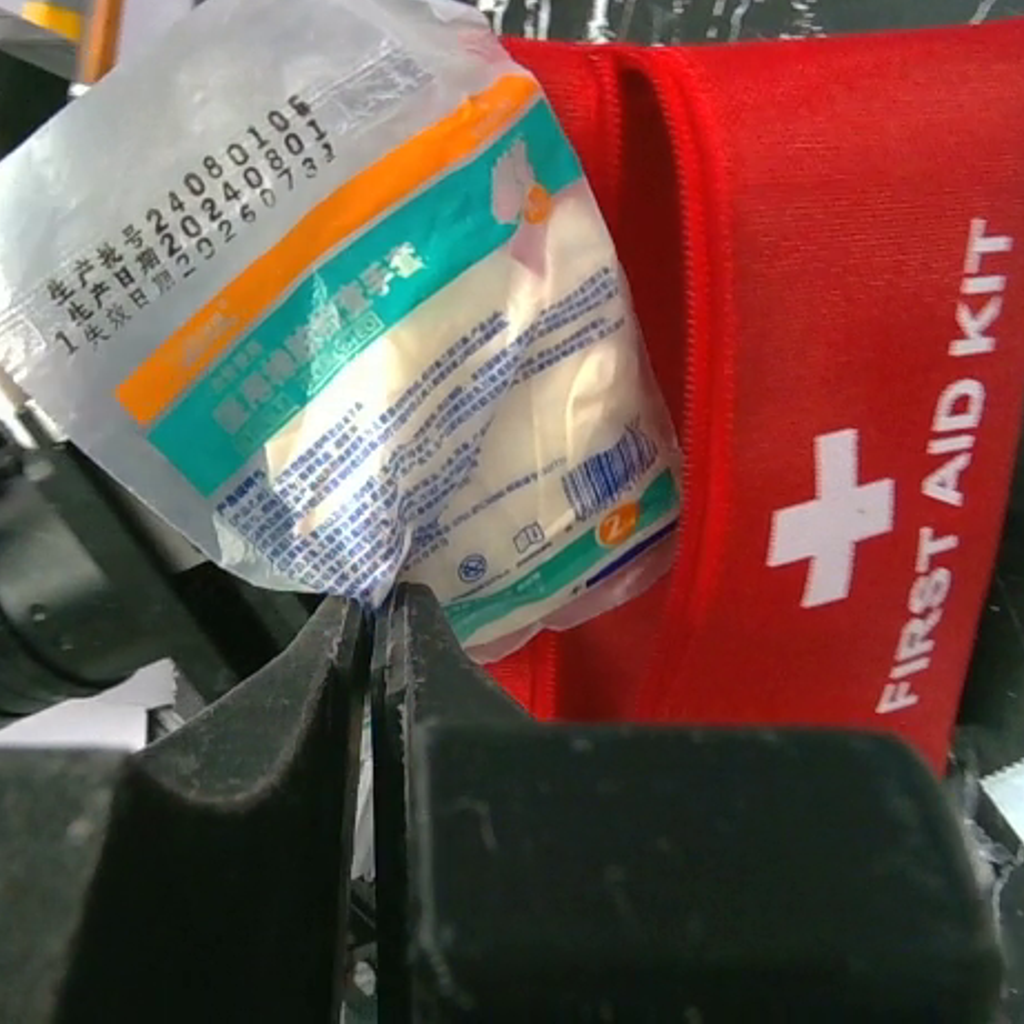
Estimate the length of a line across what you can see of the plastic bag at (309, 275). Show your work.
Real size ≈ 11.4 cm
Edges: (141, 61), (579, 618)
Apparent size = √((579 − 141)² + (618 − 61)²) = 709 px
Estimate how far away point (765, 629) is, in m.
0.176
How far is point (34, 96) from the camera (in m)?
0.155
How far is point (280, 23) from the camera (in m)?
0.122
